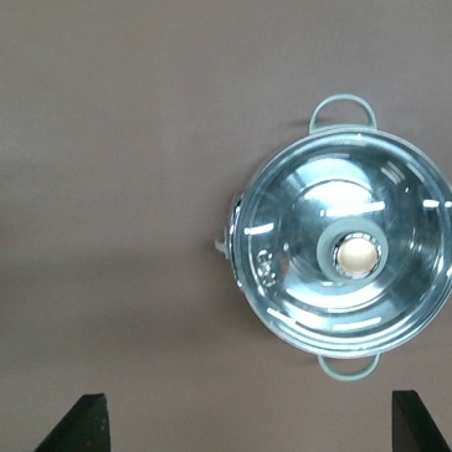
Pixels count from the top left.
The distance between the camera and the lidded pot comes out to 17.8 inches.
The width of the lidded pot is 9.6 inches.
